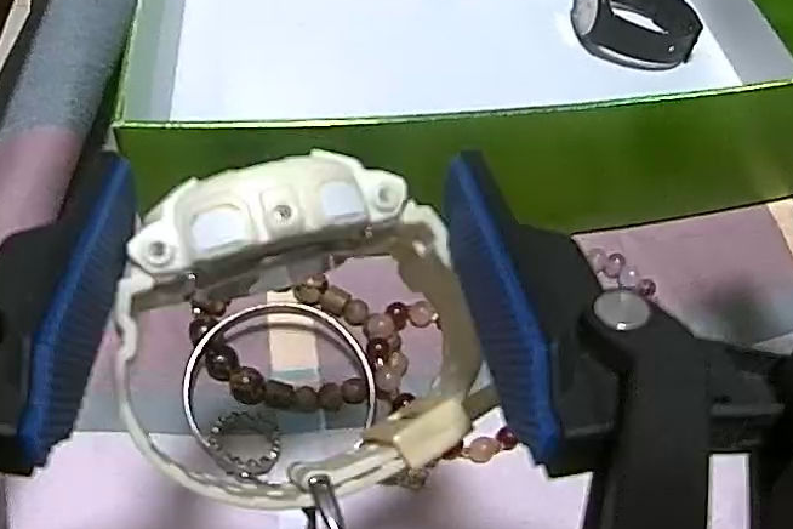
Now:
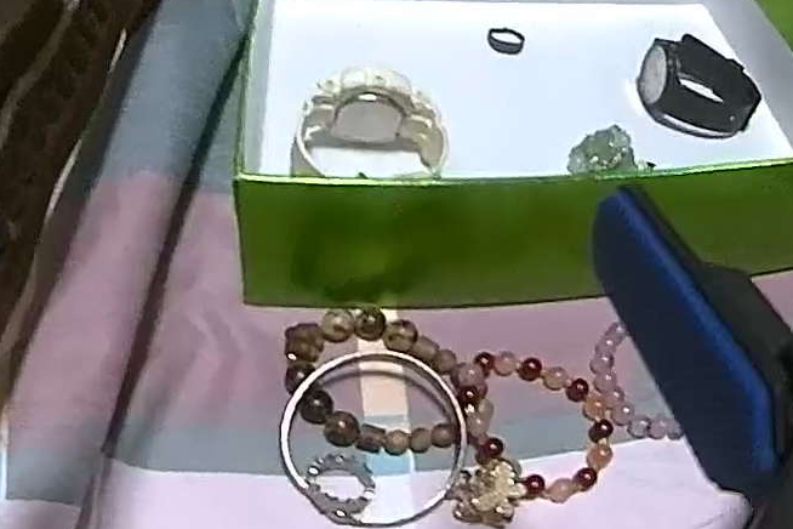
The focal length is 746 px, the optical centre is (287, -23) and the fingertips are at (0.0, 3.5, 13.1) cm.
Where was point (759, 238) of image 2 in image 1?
[698, 174]
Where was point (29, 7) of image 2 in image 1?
out of view
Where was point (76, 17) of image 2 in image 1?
out of view
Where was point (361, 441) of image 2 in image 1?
[268, 397]
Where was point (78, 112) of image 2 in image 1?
out of view
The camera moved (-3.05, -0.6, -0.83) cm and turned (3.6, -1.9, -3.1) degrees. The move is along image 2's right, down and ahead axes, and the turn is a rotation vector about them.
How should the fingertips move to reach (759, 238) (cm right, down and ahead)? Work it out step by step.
Match in image 1: (698, 174)
Lens distortion: too large to triangulate
Depth by eye ≈ 23.5 cm
Right of the camera ≈ 18.4 cm
Down from the camera ≈ 10.2 cm
From the fingertips = (right, down, depth) − fingertips = (18.4, 10.2, 23.5) − (0.0, 3.5, 13.1) = (18.4, 6.7, 10.4) cm
Between the fingers? no
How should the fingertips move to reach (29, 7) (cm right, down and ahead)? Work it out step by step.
Match in image 1: out of view, so can't triangulate
Depth by eye ≈ 22.3 cm
Right of the camera ≈ -8.1 cm
Down from the camera ≈ 0.9 cm
From the fingertips = (right, down, depth) − fingertips = (-8.1, 0.9, 22.3) − (0.0, 3.5, 13.1) = (-8.1, -2.6, 9.2) cm
Between the fingers? no
